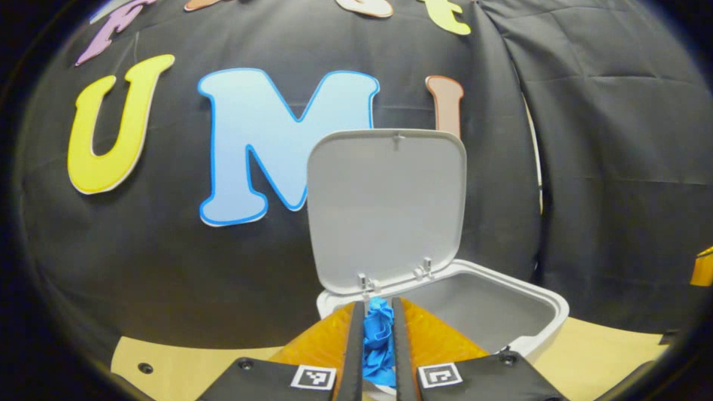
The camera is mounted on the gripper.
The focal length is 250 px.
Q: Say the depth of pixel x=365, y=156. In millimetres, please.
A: 259
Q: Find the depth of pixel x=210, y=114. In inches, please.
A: 15.5
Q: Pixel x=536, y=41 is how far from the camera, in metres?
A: 0.439
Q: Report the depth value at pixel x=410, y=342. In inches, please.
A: 3.3
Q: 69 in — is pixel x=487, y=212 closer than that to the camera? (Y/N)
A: Y.
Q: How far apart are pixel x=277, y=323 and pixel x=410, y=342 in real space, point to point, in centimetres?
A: 51.3
